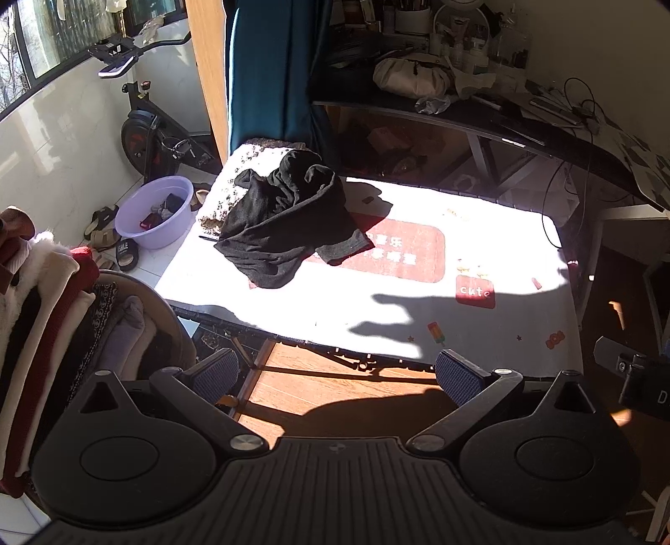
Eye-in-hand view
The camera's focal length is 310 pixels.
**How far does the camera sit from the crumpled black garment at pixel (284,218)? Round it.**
0.65 m or so.

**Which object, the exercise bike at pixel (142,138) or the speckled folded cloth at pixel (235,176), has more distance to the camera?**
It's the exercise bike.

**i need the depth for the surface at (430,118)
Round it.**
The depth is 0.68 m.

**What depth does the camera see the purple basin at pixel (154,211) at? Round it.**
The camera is 1.49 m from the purple basin at pixel (154,211).

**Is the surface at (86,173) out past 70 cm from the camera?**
yes

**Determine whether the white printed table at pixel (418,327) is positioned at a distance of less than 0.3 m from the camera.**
no

